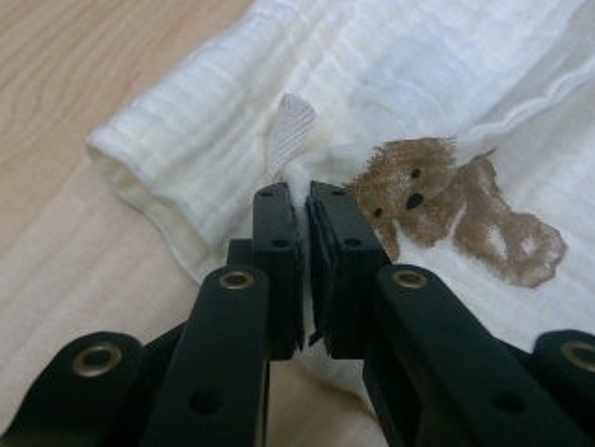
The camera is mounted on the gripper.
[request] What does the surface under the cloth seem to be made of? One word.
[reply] Wood
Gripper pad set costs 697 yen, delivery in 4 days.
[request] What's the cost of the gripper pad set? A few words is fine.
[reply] 697 yen
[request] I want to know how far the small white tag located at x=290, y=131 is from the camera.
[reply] about 11.7 cm
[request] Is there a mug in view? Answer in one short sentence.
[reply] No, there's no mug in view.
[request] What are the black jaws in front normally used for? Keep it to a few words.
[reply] Gripping and holding objects
